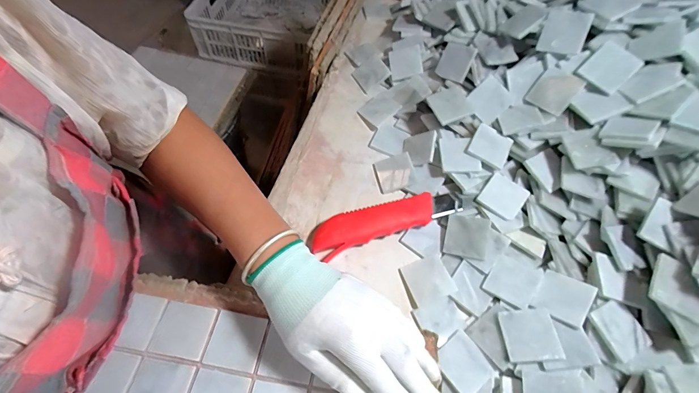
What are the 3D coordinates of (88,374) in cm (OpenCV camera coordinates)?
(-18.7, 12.7, 24.0)

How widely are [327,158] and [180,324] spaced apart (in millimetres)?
258

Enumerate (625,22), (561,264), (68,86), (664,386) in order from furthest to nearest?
1. (625,22)
2. (561,264)
3. (664,386)
4. (68,86)

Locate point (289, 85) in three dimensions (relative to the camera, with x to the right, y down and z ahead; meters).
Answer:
(-0.204, -0.377, 1.135)

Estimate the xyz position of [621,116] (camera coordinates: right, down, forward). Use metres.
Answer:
(0.323, -0.095, 0.398)

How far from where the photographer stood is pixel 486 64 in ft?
1.489

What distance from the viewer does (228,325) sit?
12.73 inches

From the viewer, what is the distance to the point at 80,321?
0.719 feet

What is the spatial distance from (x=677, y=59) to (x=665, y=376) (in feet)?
1.166

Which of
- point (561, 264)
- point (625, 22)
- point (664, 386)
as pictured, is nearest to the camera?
point (664, 386)

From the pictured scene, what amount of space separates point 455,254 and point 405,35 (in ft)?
1.219

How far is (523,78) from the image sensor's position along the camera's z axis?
44.5 cm

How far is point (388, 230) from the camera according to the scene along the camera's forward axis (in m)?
0.390

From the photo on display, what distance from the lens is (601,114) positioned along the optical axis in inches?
15.80

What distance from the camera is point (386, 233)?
0.393m

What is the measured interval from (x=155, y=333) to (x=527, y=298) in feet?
1.224

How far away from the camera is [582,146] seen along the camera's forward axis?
391mm

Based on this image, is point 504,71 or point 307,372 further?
point 504,71

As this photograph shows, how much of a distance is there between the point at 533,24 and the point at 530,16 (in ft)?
0.160

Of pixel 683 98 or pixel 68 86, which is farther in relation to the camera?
pixel 683 98

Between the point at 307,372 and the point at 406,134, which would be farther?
the point at 406,134

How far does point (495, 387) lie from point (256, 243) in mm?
274

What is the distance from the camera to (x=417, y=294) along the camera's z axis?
369 mm
